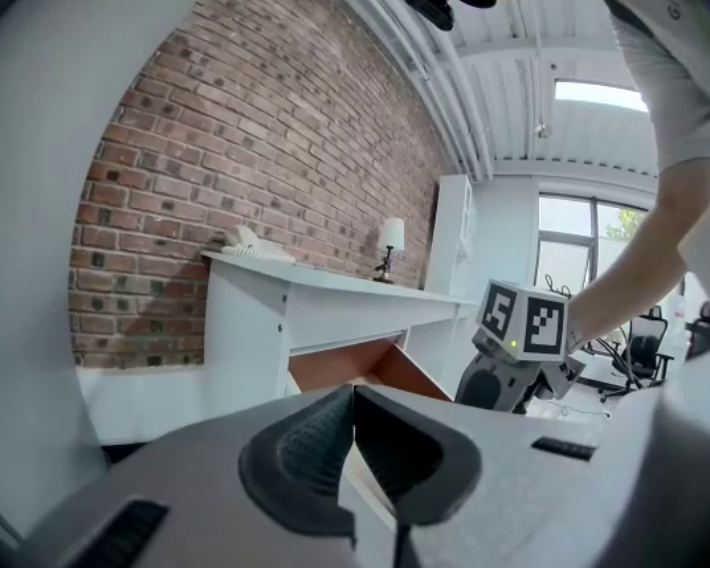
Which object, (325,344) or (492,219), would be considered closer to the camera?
(325,344)

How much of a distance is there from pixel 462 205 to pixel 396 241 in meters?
1.055

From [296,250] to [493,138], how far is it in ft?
9.775

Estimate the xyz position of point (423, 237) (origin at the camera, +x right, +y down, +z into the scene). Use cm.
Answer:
(63.0, -43.0, 178.3)

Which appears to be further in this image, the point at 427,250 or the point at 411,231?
the point at 427,250

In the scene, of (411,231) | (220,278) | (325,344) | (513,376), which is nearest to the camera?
(513,376)

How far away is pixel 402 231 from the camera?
3.623ft

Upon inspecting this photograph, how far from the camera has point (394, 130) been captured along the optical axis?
1186 mm

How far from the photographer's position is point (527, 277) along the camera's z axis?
87.56 inches

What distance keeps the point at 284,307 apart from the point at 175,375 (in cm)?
61.6

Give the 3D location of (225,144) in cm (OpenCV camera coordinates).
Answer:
(-41.6, -45.9, 50.9)

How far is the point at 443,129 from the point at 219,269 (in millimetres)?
2488

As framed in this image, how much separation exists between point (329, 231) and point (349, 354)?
708 millimetres

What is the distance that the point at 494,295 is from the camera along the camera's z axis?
20.1 centimetres

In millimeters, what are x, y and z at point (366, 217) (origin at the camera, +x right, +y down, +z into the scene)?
(65, -378, 1111)

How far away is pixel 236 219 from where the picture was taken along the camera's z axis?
23.50 inches

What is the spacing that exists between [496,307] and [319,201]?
2.703ft

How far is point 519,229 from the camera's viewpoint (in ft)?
7.537

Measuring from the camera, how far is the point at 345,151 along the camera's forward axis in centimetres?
90.2

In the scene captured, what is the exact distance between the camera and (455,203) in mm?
1685

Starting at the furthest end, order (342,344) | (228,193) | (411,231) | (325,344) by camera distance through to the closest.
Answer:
(411,231)
(228,193)
(342,344)
(325,344)

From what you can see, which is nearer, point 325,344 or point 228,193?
point 325,344

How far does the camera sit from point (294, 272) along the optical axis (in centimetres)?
15.0
